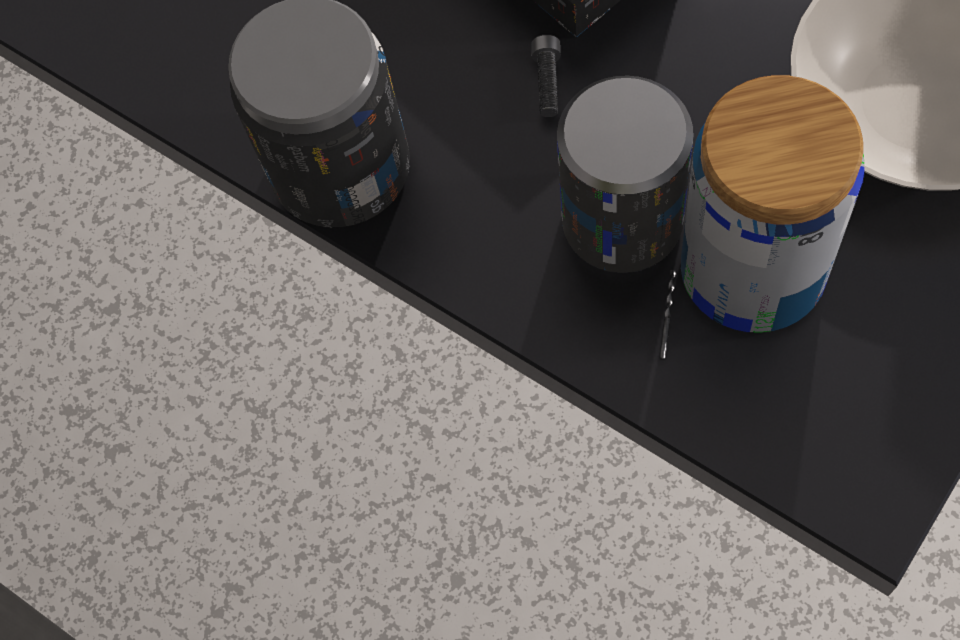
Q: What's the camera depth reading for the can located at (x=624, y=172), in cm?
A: 75.6
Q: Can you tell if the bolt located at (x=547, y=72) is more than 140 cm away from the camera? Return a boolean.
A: False
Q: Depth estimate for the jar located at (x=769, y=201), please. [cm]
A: 69.4
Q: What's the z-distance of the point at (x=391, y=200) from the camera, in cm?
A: 87.6
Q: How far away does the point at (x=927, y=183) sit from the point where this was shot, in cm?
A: 83.3
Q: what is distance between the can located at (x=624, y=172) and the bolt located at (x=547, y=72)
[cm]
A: 16.3
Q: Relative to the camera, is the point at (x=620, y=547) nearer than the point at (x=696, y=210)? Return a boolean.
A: False
